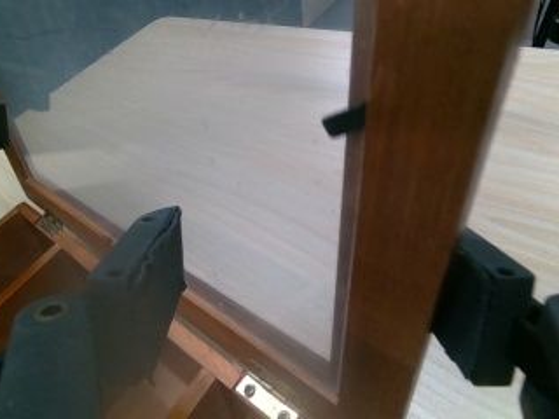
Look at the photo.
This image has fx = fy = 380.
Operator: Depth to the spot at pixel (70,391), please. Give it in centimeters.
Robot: 4.6 cm
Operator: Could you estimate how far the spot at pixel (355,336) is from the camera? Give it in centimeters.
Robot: 7.9 cm
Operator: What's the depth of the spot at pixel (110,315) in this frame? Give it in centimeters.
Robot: 6.4 cm
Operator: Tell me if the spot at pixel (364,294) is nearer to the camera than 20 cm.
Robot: yep
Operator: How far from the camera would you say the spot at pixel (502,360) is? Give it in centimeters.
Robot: 7.1 cm
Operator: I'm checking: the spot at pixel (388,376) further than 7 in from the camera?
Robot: nope
